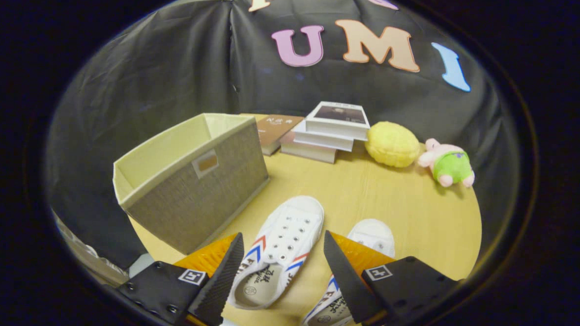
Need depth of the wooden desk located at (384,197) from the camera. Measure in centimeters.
Its depth is about 31.2 cm.
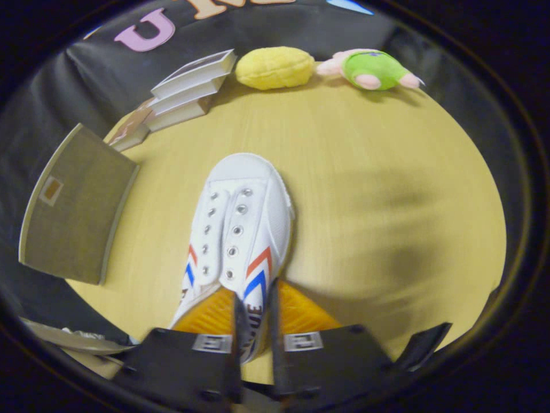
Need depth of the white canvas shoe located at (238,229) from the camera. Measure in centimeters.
Its depth is about 14.6 cm.
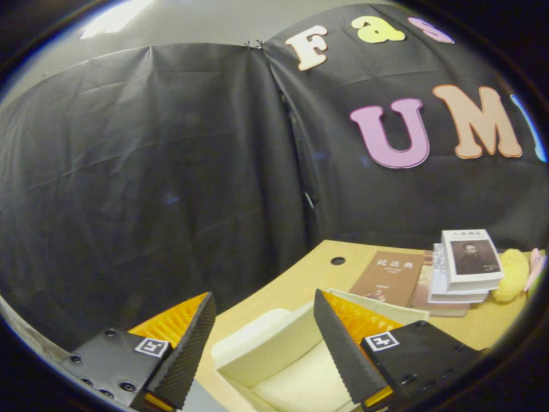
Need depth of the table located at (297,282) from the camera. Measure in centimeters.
Its depth is about 62.3 cm.
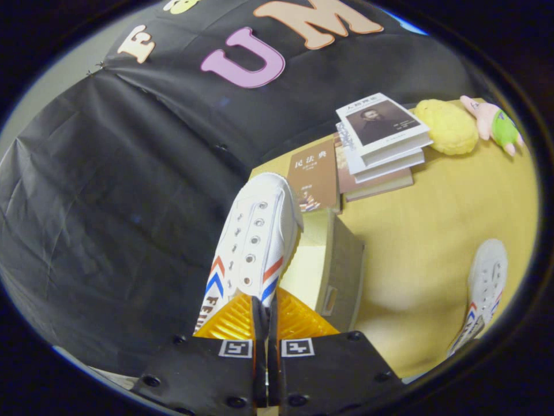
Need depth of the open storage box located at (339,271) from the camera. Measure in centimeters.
Its depth is about 21.9 cm.
